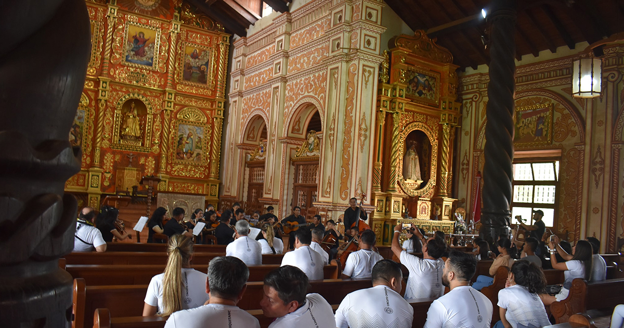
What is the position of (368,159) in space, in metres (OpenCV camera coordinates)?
(1.58, -0.14, 13.31)

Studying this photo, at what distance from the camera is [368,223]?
13320 mm

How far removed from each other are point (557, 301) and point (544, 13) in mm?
10053

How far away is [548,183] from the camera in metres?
13.3

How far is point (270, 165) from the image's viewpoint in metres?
16.3

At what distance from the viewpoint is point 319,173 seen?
14.0m

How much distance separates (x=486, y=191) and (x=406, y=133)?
576 cm

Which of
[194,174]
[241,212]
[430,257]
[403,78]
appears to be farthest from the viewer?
[194,174]

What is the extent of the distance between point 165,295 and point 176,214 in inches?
189

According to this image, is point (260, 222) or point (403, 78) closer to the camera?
point (260, 222)

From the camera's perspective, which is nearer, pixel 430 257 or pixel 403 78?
pixel 430 257

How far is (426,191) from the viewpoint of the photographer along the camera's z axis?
48.4 ft

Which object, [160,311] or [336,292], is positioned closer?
[160,311]

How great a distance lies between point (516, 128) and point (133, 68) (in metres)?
13.8

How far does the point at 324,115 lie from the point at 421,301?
10529mm

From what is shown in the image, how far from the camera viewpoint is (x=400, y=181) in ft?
46.9

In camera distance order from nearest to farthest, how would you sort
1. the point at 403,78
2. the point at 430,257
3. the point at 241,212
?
the point at 430,257, the point at 241,212, the point at 403,78

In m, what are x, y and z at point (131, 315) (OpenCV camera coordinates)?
(-1.53, 1.29, 4.03)

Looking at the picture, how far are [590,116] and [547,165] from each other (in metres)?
1.82

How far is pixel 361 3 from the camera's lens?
13.3 m

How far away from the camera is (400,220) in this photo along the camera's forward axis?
44.2ft

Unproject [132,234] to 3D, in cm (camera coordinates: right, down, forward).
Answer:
(-523, 206, 1384)

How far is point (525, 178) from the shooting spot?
45.7ft
